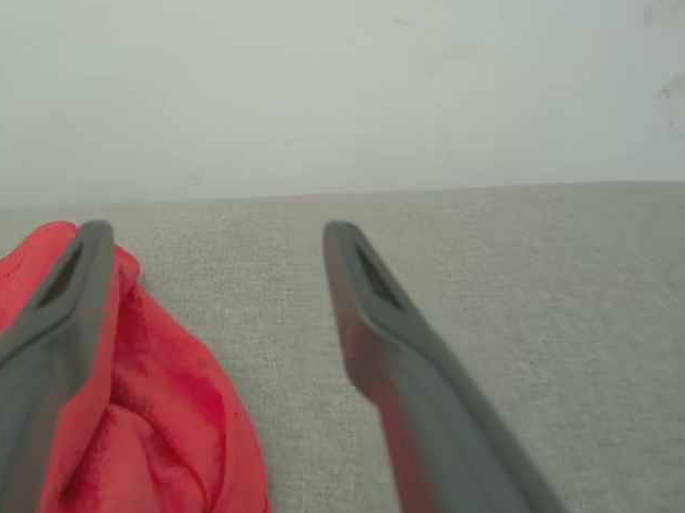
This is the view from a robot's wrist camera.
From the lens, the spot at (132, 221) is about 15 in away.
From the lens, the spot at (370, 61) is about 21 in away.
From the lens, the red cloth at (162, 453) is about 7 in away.
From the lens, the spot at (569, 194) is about 17 in away.
